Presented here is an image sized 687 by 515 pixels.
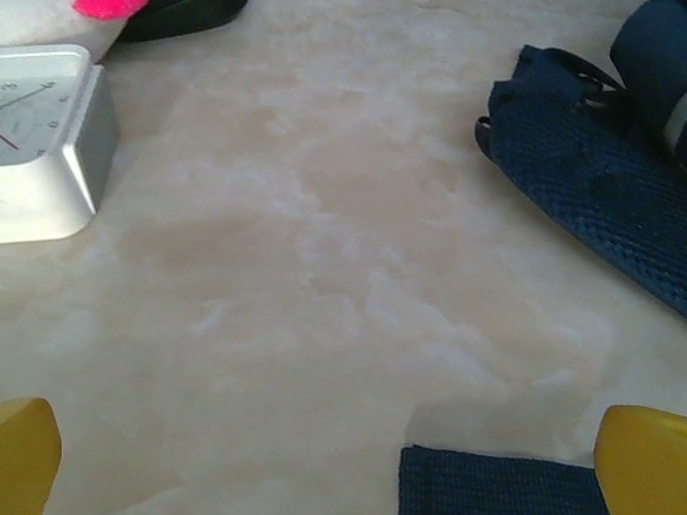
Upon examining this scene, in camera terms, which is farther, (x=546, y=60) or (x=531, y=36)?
(x=531, y=36)

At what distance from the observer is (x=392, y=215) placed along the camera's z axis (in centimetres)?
22.7

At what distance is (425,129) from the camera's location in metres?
0.267

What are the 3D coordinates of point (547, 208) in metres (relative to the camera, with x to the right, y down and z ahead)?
(0.077, -0.019, 0.207)

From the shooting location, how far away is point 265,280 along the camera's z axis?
0.669ft

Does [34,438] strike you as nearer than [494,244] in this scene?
Yes

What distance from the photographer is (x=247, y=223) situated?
0.730ft

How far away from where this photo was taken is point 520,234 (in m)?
0.221

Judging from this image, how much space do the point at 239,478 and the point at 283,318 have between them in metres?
0.056

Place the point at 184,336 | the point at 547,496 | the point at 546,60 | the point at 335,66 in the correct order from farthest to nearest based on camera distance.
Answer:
the point at 335,66 > the point at 546,60 > the point at 184,336 > the point at 547,496

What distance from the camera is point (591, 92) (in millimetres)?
258

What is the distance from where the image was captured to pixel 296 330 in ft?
0.622

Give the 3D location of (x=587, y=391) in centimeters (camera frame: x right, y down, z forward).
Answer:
(7.8, 4.3, 17.8)

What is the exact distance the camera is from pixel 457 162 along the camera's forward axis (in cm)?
25.0

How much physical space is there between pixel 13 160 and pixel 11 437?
15.2 centimetres

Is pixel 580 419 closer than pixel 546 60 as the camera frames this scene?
Yes

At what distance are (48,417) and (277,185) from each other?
0.524ft

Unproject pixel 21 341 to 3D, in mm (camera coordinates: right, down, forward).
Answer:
(-113, 30, 184)

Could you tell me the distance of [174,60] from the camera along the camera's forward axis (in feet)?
1.004

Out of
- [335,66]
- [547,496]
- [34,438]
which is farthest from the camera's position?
[335,66]

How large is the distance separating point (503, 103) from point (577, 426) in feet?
0.440

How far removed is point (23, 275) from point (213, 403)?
0.096 meters

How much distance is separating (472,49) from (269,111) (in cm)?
13.2
